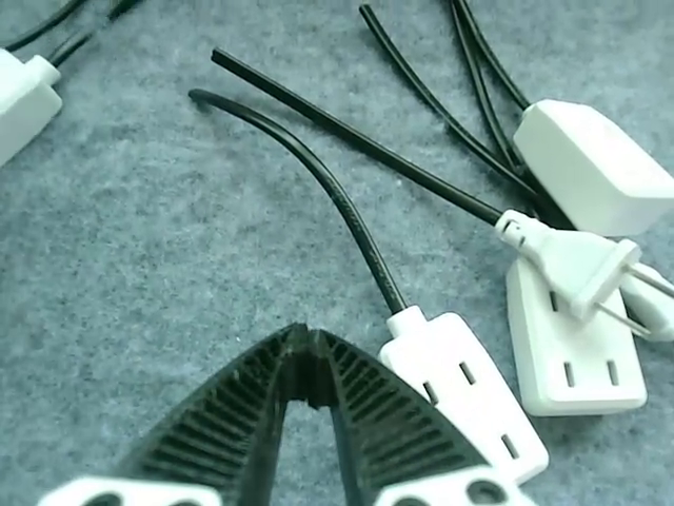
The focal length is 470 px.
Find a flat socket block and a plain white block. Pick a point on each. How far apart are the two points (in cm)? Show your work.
Flat socket block: at (574, 363), depth ≈ 13.9 cm
Plain white block: at (605, 162), depth ≈ 14.5 cm
Difference across the image ≈ 6.1 cm
Depth difference = 14.5 - 13.9 = 0.6 cm
Distance = sqrt(difference across the image^2 + depth difference^2) = sqrt(6.1^2 + 0.6^2) = 6.1 cm
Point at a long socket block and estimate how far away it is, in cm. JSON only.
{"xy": [463, 396], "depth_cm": 13.5}
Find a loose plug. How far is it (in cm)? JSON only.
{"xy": [574, 264], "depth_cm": 13.6}
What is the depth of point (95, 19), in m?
0.213
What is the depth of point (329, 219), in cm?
17.6
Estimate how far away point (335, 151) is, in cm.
18.7
